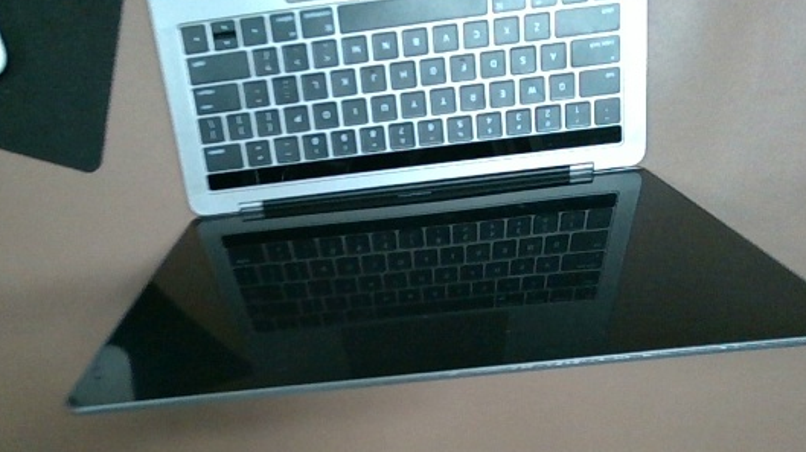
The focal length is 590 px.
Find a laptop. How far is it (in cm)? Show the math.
Position in the image: (346, 64)
Edge pixels: (162, 73), (645, 73)
Size in pixels = 645 − 162 = 483 px
Real size ≈ 30.5 cm
Depth = focal length × real size ÷ size in pixels = 590 × 30.5 ÷ 483 = 37.3 cm
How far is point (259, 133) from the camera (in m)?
0.384
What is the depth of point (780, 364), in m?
0.426
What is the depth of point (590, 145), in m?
0.382
